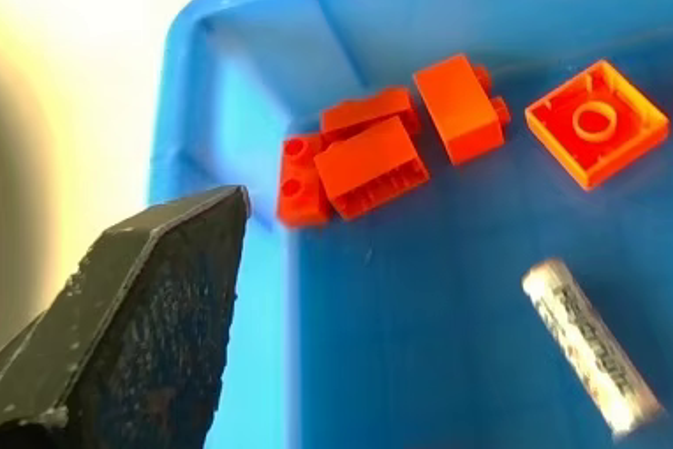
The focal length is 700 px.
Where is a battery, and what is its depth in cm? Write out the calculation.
Pixel: (591, 347)
Edges: (539, 264), (640, 425)
Size in pixels = √((640 - 539)² + (425 - 264)²) = 190 px
Actual size ≈ 4.8 cm
Distance = focal length · actual size / size in pixels = 700 · 4.8 / 190 = 17.7 cm
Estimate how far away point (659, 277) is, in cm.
18.9
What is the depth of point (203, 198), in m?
0.089
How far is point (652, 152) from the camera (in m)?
0.206
